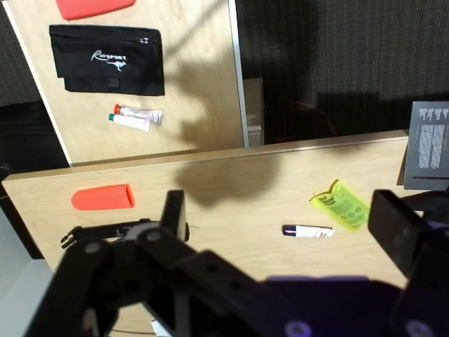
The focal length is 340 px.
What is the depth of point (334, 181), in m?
0.53
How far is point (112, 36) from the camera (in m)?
0.51
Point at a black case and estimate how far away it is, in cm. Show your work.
Location: (108, 57)
Edges: (54, 57), (162, 62)
Size in pixels = √((162 - 54)² + (62 - 57)²) = 108 px
Real size ≈ 16.9 cm
Distance = focal length × real size / size in pixels = 340 × 16.9 / 108 = 53.2 cm
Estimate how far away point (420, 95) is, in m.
1.22
